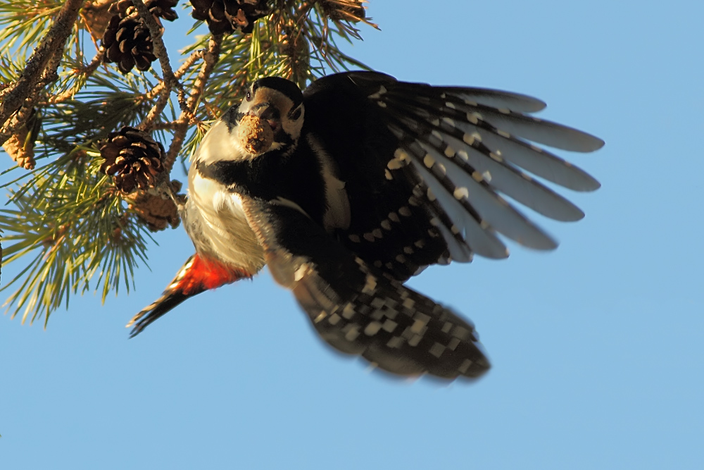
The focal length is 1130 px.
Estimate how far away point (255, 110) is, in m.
0.521
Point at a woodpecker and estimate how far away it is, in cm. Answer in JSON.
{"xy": [370, 206], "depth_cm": 54.3}
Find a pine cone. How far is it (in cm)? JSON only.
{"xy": [132, 159], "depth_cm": 51.3}
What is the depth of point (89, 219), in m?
0.548
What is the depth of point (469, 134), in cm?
51.2
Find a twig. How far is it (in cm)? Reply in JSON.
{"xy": [193, 101], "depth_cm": 53.0}
